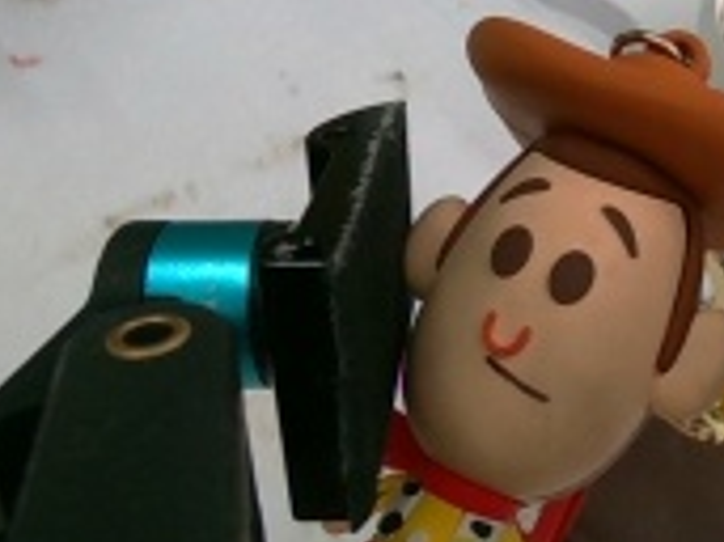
Input: Next, the distance between the cowboy figure keychain at [569, 332] and point [116, 107]. (in centimeters) A rough figure will do.
Output: 29
Input: Could you work out the distance between point [336, 442] and point [48, 184]? (in centimeters) A rough figure will do.
Output: 26
Input: Is point [48, 184] more distant from the camera than 70 cm?
Output: Nope.
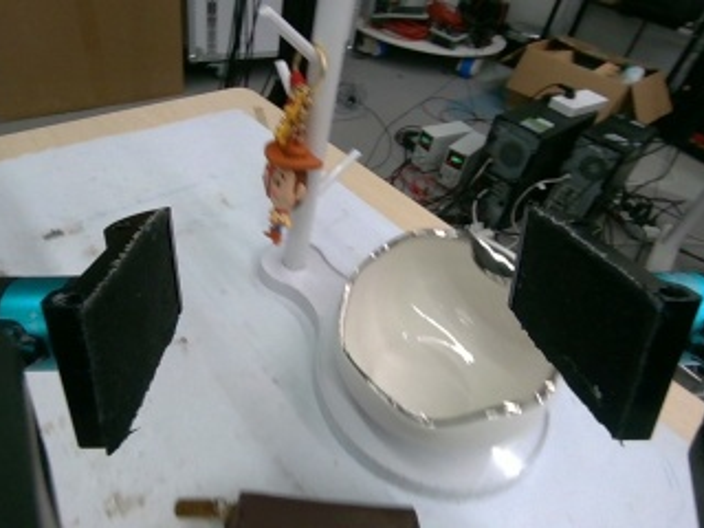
Input: Next, the distance between point [414, 100] and the bowl at [436, 331]. (in centimeters) A rough figure will do.
Output: 230
Input: Could you work out the distance between point [216, 135] and point [64, 159]? (in centimeters) A rough figure will do.
Output: 17
Input: Is the bowl at [436, 331] more distant from the camera than 20 cm?
Output: Yep.
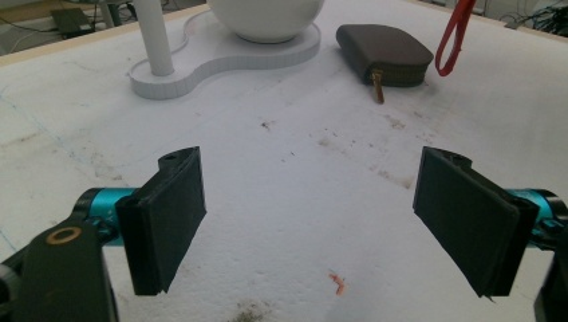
Input: Next, the distance between point [489, 71] and point [46, 98]. (in centimeters) A rough figure will do.
Output: 48
Input: Could you work out the distance between point [457, 78] and point [174, 224]? (in centimeters) A rough figure will do.
Output: 37
Input: Is point [241, 275] more distant from the camera than 20 cm?
Output: Nope.
